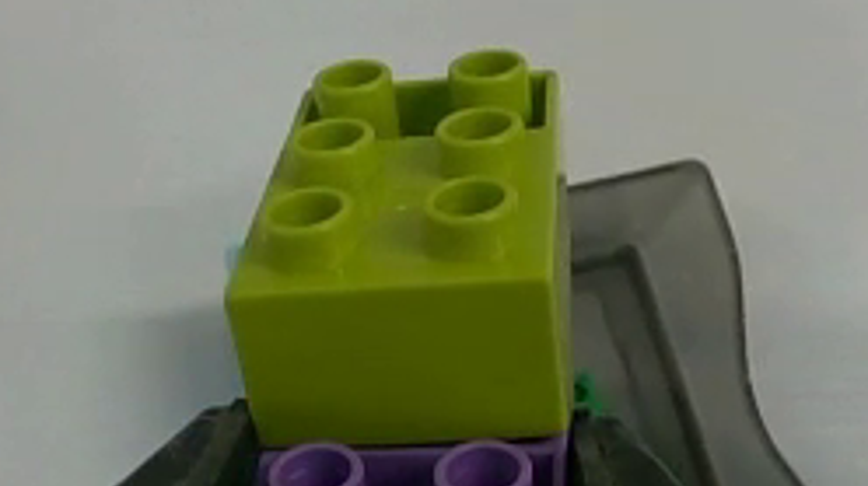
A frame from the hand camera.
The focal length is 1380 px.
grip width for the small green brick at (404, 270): 3.2 centimeters
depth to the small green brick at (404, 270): 13.3 centimeters
